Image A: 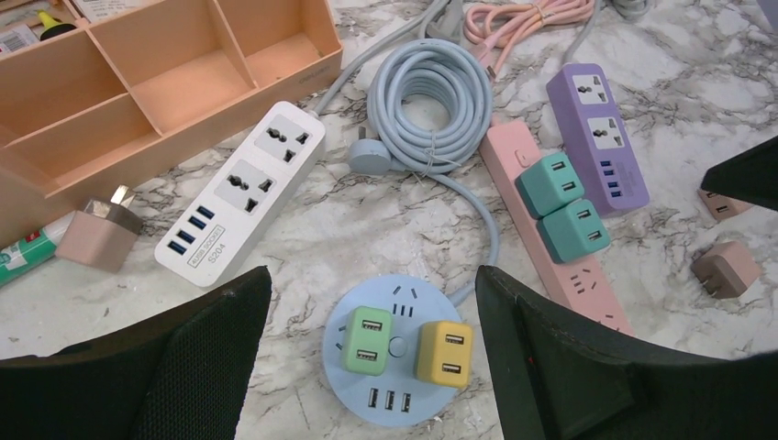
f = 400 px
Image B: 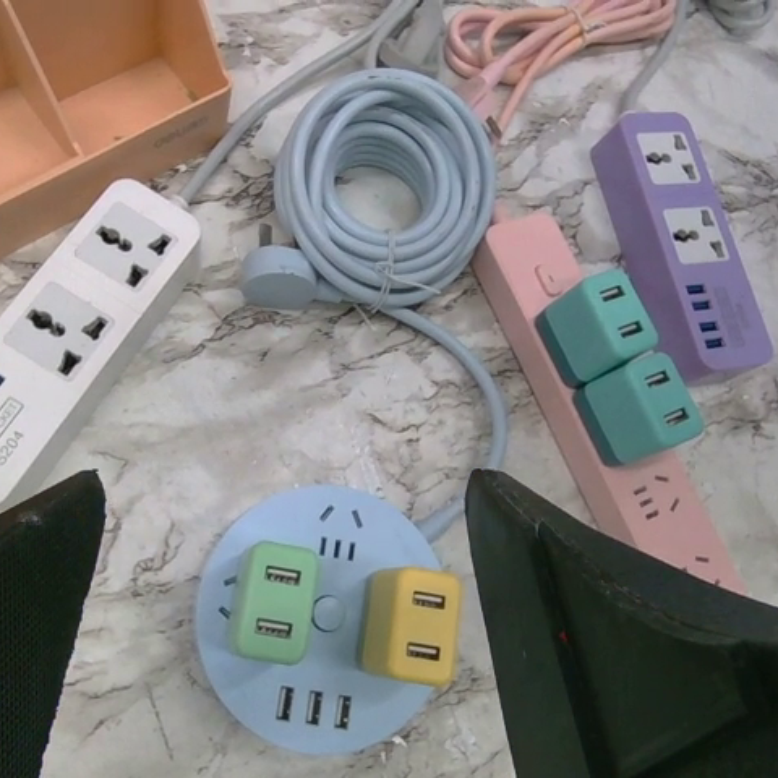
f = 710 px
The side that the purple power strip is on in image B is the right.
